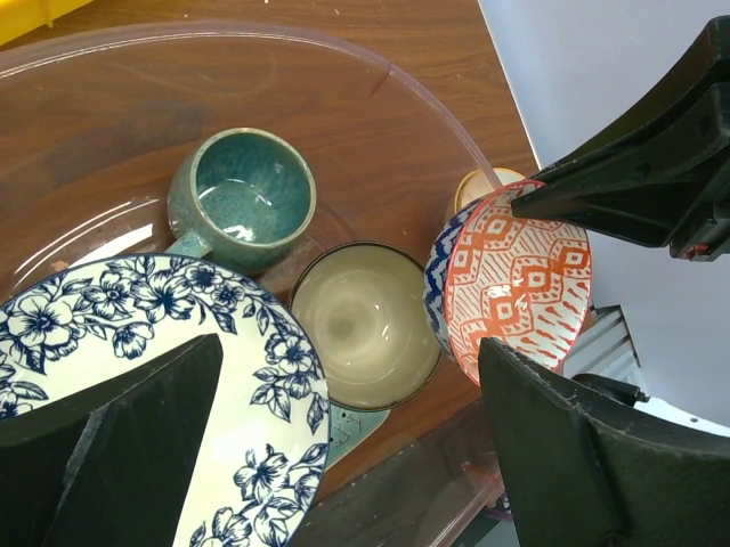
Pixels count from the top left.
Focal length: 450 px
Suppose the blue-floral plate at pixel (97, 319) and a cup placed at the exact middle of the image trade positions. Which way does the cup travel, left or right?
left
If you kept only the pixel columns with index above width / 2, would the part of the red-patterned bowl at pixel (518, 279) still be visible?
yes
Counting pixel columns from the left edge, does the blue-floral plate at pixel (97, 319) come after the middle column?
no
